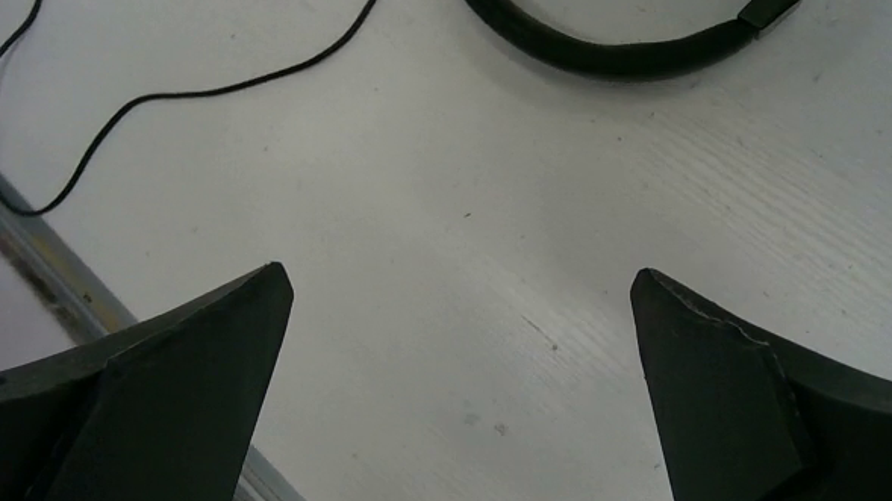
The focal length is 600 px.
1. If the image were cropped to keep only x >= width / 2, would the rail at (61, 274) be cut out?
Yes
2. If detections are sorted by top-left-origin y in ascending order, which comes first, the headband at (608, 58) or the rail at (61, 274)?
The headband
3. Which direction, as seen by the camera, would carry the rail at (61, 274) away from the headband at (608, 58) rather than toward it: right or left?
Left
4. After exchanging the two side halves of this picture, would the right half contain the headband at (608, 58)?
No
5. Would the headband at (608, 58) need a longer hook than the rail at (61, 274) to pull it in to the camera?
No
